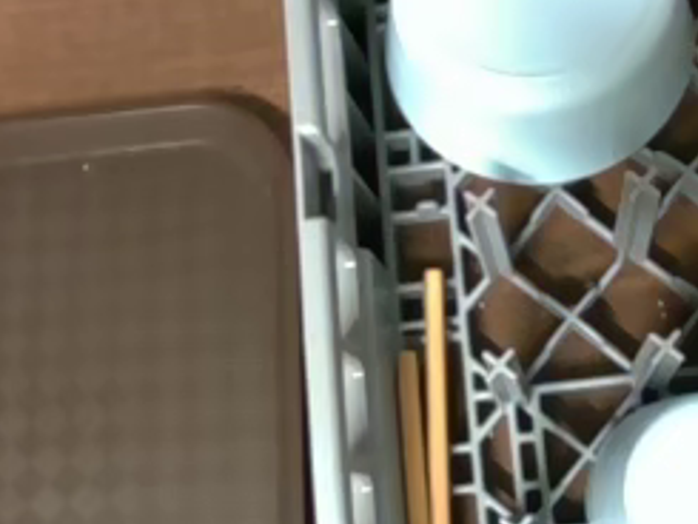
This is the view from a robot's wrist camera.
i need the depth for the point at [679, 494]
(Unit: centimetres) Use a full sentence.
The distance from the camera to the point at [679, 494] is 24.5 centimetres.
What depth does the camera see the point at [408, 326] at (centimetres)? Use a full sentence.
The point at [408, 326] lies at roughly 37.2 centimetres from the camera.
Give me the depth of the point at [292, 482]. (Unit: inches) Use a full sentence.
From the viewpoint of this photo, the point at [292, 482] is 15.0 inches away.
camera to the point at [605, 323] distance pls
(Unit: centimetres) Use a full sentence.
The point at [605, 323] is at a depth of 36.3 centimetres.
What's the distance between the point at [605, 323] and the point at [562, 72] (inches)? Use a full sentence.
The direct distance between the point at [605, 323] and the point at [562, 72] works out to 4.3 inches.
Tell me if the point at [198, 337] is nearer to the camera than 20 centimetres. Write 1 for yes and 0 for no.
0
